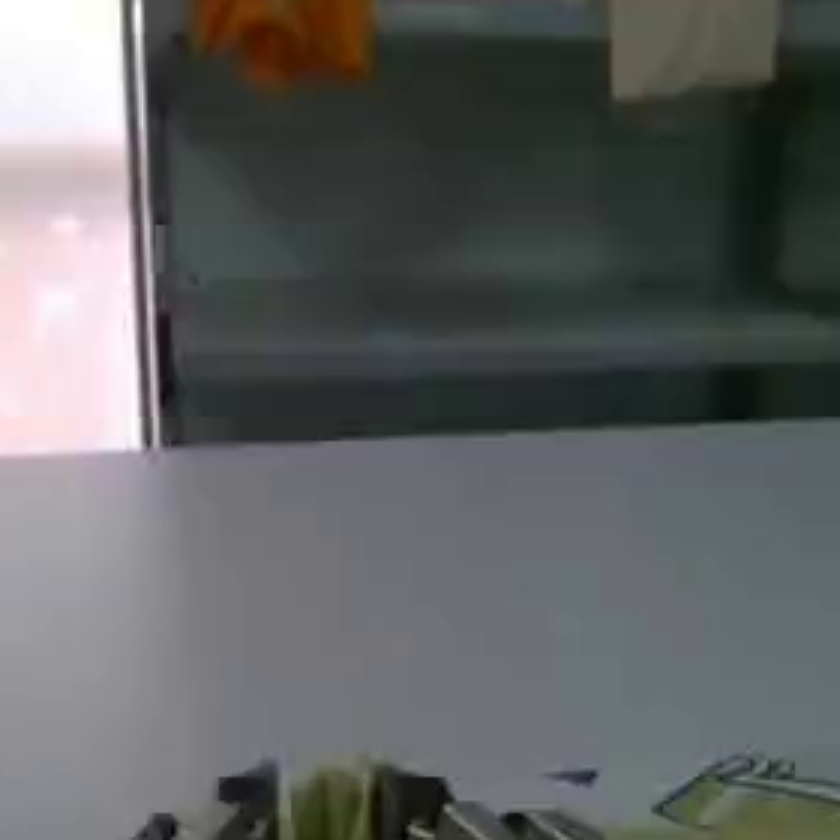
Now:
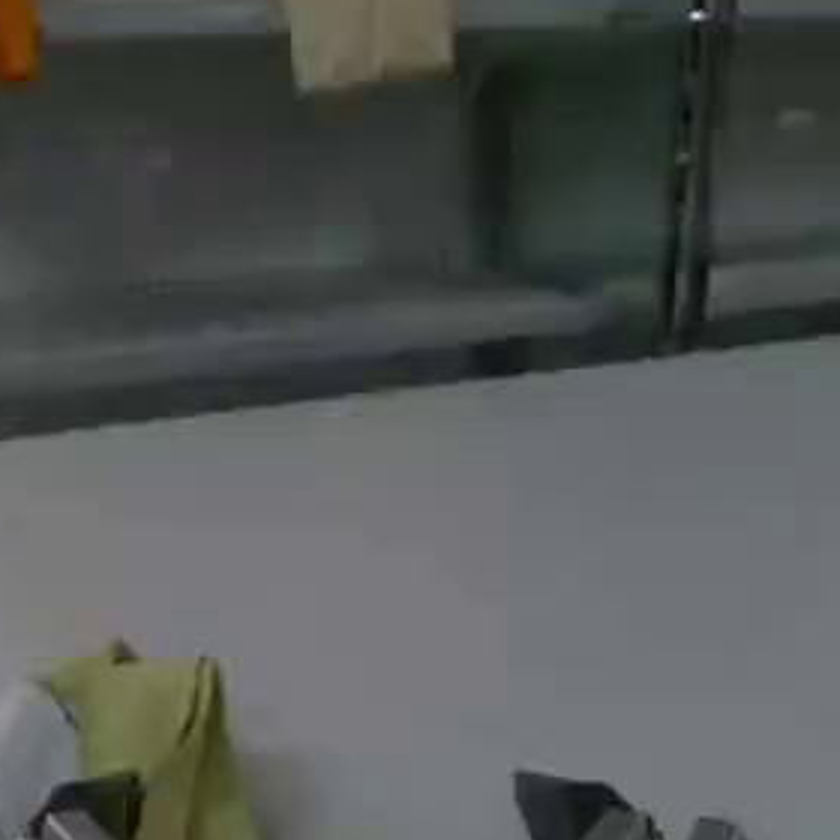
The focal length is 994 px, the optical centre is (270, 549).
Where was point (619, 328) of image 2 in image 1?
out of view
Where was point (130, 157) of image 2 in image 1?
[399, 151]
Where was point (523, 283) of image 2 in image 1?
[790, 306]
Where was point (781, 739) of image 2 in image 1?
out of view
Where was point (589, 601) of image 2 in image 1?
out of view
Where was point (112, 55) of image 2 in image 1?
[397, 49]
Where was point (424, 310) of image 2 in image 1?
[698, 328]
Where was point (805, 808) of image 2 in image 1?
out of view
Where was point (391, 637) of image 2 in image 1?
out of view
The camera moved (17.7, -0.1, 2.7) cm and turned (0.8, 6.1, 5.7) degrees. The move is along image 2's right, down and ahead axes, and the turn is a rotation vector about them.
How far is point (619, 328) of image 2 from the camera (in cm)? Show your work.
In image 1: out of view, so can't triangulate
Estimated depth ≈ 129.9 cm
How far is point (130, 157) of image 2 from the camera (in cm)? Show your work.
In image 1: (399, 151)
Lens distortion: small
Without the rotation = (399, 151) rotated by (-0.8, -6.1, -5.7) degrees = (253, 164)
Disparity in x = 253 − 130 = 123 px
Pixels from centre = 253 − 270 = -17 px
Depth = (focal length × move right − pixels from centre × move ahead) / disparity = (994 × 17.7 − (-17) × 2.7) / 123 = (17593.8 − (-45.9)) / 123 = 17639.7 / 123 = 143.4 cm
